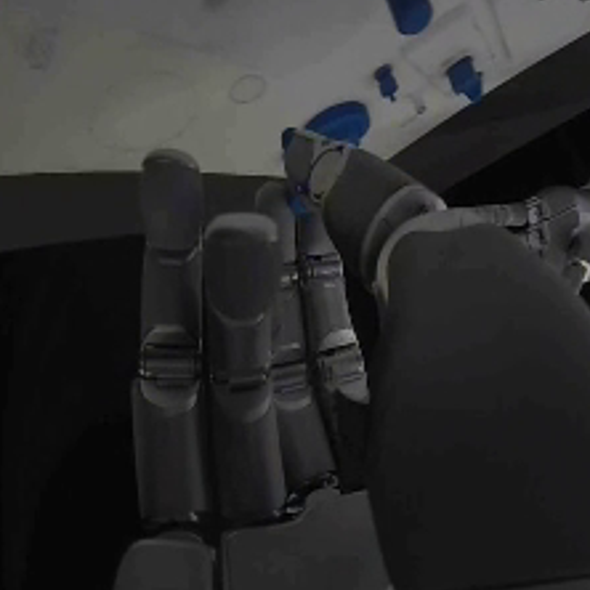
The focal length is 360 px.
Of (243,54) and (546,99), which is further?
(546,99)

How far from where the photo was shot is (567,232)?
299mm

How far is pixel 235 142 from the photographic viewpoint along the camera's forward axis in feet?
0.828

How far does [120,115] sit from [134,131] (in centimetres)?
1.8

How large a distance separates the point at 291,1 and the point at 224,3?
30 millimetres

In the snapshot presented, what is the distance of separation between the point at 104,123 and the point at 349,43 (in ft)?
0.464

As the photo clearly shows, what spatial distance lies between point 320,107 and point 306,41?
83mm

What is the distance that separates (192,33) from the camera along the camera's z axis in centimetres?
13.9

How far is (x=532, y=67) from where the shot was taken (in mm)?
293

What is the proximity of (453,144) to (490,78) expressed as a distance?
16.9 centimetres

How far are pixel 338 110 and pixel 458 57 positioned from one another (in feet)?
0.330

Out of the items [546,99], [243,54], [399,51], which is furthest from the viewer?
[546,99]

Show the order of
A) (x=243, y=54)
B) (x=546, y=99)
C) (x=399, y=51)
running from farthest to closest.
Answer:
(x=546, y=99) > (x=399, y=51) > (x=243, y=54)

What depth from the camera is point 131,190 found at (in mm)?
253

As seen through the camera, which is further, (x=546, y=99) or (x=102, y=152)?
(x=546, y=99)

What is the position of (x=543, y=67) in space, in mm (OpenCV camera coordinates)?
(262, -206, 297)

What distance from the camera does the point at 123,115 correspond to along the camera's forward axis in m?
0.180

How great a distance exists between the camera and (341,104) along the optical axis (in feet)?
0.835

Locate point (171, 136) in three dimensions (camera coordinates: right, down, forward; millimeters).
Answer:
(-80, -76, 216)

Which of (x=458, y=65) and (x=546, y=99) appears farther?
(x=546, y=99)

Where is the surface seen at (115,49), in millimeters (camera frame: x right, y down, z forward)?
(-83, -81, 138)

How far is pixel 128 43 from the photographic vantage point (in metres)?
0.138

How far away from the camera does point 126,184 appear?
24.3cm
